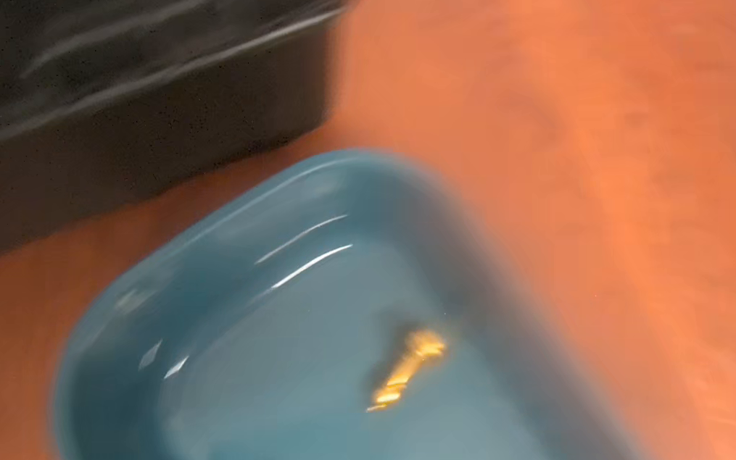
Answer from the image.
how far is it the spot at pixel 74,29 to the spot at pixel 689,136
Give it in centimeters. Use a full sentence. The estimated distance from the spot at pixel 689,136 to the spot at pixel 74,29 is 30.0 centimeters.
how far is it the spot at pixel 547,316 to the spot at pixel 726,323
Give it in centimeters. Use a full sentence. The estimated distance from the spot at pixel 726,323 to the spot at pixel 547,316 is 10.1 centimeters.
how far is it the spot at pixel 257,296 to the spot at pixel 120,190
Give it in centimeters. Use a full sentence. The estimated distance from the spot at pixel 120,190 to the spot at pixel 257,296 is 7.4 centimeters.
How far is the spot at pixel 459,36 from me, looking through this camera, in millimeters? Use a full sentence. From where the picture was taken, the spot at pixel 459,36 is about 297 millimeters away.
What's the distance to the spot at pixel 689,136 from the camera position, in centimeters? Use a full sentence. The estimated depth of the spot at pixel 689,136 from the camera is 27.9 centimeters.
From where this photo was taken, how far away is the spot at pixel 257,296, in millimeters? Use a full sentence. The spot at pixel 257,296 is at a depth of 239 millimeters.
